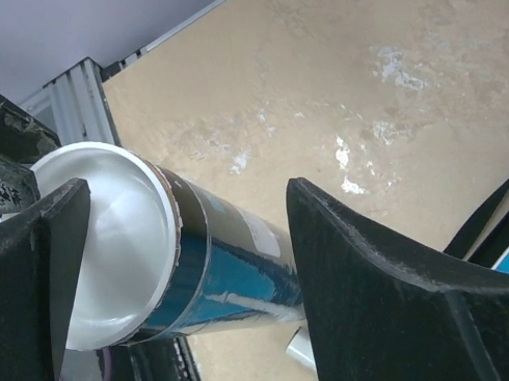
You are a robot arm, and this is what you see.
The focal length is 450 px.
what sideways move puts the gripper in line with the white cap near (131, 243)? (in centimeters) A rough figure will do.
Left: 2 centimetres.
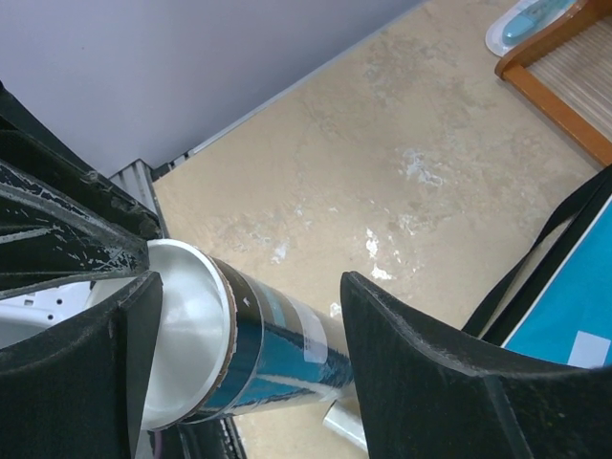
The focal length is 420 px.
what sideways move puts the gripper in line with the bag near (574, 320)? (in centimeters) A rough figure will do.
Right: 31 centimetres.
